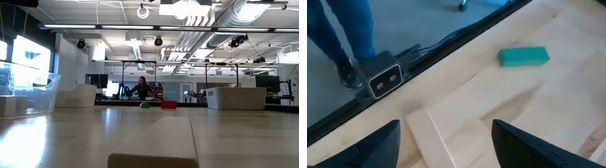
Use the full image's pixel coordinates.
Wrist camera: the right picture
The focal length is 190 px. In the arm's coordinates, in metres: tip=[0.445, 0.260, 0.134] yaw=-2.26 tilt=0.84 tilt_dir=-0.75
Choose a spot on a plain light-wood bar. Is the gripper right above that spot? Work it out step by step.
Plain light-wood bar: at (438, 153)
Spot straight below the gripper: (432, 160)
Error right in the image ≈ 0.006 m
Error up in the image ≈ 0.008 m
Image right, in the arm's axes = (cos(yaw), sin(yaw)) = (cos(-2.26), sin(-2.26)) = (-0.636, -0.772)
Image up, in the arm's axes = (-sin(yaw), cos(yaw)) = (0.772, -0.636)
Move = error right × image right + error up × image up = 0.006 × (-0.636, -0.772) + 0.008 × (0.772, -0.636) = (0.002, -0.010) m
New position = tip + move = (0.445, 0.260) + (0.002, -0.010) = (0.447, 0.250) m
Length of the move = √(0.002² + (-0.010)²) = 0.010 m
Lined up (within 0.02 m)? 0.010 < 0.02, so yes
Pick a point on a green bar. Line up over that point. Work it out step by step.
Green bar: at (523, 56)
Spot straight below the gripper: (432, 160)
Error right in the image ≈ 0.137 m
Error up in the image ≈ 0.149 m
Image right, in the arm's axes = (cos(yaw), sin(yaw)) = (cos(-2.26), sin(-2.26)) = (-0.636, -0.772)
Image up, in the arm's axes = (-sin(yaw), cos(yaw)) = (0.772, -0.636)
Move = error right × image right + error up × image up = 0.137 × (-0.636, -0.772) + 0.149 × (0.772, -0.636) = (0.028, -0.201) m
New position = tip + move = (0.445, 0.260) + (0.028, -0.201) = (0.473, 0.059) m
Length of the move = √(0.028² + (-0.201)²) = 0.203 m
Lined up already (within 0.02 m)? 0.203 ≥ 0.02, so no
